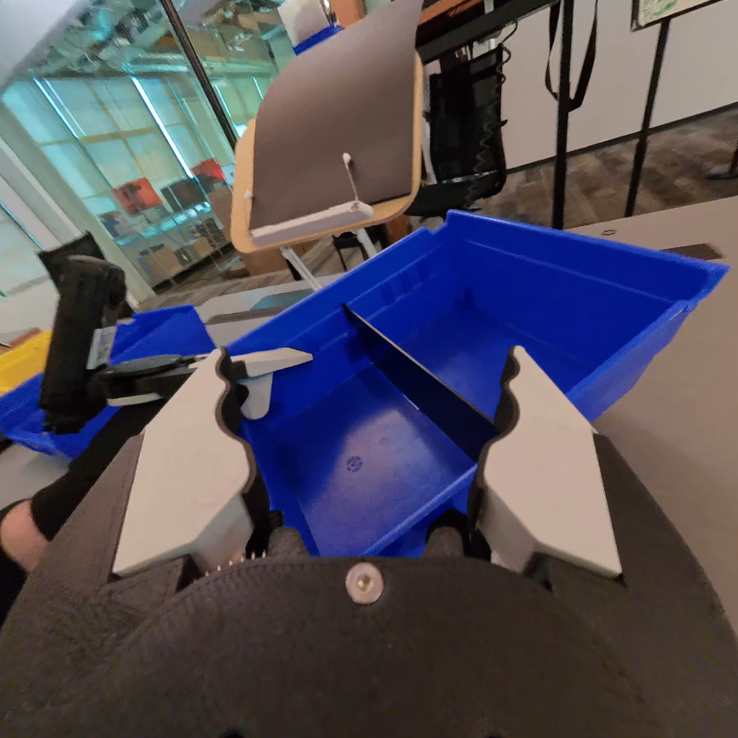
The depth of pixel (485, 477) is 7.1 cm.
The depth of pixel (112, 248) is 446.3 cm.
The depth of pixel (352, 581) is 5.0 cm.
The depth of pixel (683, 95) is 299.4 cm.
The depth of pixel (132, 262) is 470.0 cm.
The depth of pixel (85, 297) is 21.0 cm.
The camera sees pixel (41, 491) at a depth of 21.0 cm.
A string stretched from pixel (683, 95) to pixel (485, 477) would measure 498.0 cm.
